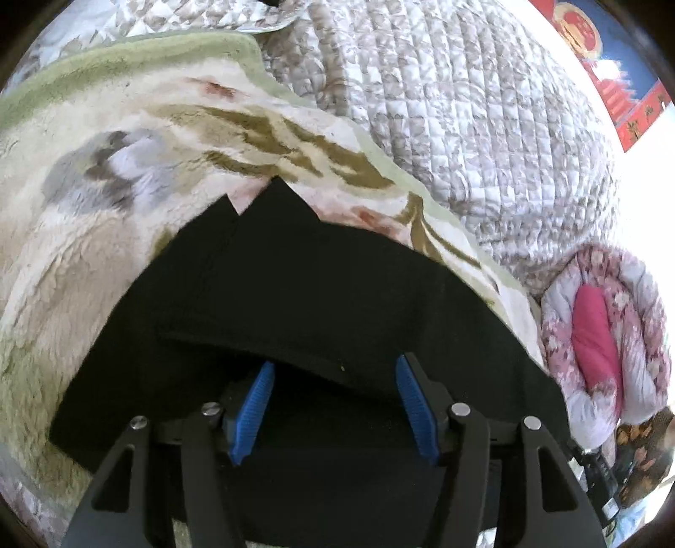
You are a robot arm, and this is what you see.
[request] What's the z-distance of pixel (455,428) from the camera in centimetres? Digits only.
[reply] 6.8
[request] Need to know if pixel (160,465) is further from the camera than pixel (346,222). True or false?
[reply] false
[request] depth from camera for pixel (246,265)
(Unit: centimetres) Digits only.
[reply] 13.5
[request] How far do you reckon pixel (455,428) is from pixel (259,275) in centimetres? Digits only.
[reply] 11.7
